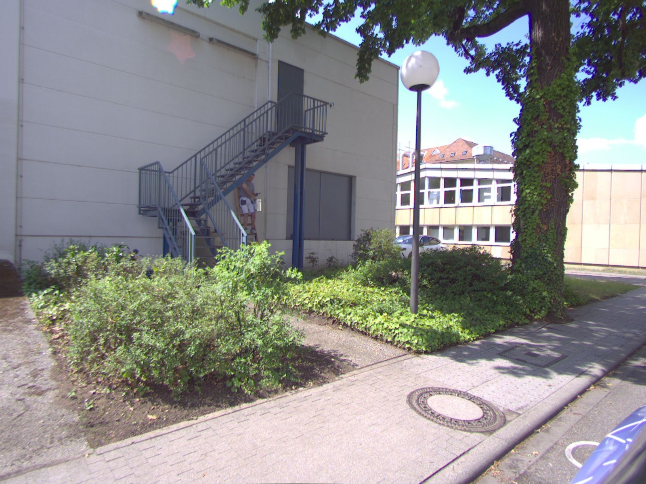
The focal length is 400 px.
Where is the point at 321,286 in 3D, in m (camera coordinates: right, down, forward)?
(-0.03, 0.79, 7.42)

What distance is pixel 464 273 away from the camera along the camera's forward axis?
23.6 feet

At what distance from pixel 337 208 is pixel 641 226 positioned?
16.8m

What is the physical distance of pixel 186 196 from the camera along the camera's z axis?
10314 mm

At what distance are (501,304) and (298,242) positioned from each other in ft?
20.6

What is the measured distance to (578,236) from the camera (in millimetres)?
22986

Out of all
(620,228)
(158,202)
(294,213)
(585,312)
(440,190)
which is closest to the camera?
(585,312)

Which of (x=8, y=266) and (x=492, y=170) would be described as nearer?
(x=8, y=266)

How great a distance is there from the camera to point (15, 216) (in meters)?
7.77

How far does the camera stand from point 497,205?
26.1 meters

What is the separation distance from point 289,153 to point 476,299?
745 cm

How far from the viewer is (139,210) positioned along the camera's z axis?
9.31 metres

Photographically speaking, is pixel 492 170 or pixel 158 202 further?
pixel 492 170

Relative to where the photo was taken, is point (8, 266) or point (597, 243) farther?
point (597, 243)

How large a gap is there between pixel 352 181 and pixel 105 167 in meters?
8.33

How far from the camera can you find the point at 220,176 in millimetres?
10466

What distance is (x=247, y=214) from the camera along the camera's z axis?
11.1 meters

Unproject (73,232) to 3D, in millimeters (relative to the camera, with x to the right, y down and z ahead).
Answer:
(-5528, -192, 8545)

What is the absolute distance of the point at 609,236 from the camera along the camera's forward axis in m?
22.0

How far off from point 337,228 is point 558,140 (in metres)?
7.99

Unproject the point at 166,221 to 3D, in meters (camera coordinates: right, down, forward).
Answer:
(-3.69, -0.46, 9.19)

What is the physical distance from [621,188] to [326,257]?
1748 cm

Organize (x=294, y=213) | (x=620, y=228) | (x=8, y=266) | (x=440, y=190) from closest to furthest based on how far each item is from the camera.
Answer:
(x=8, y=266) → (x=294, y=213) → (x=620, y=228) → (x=440, y=190)
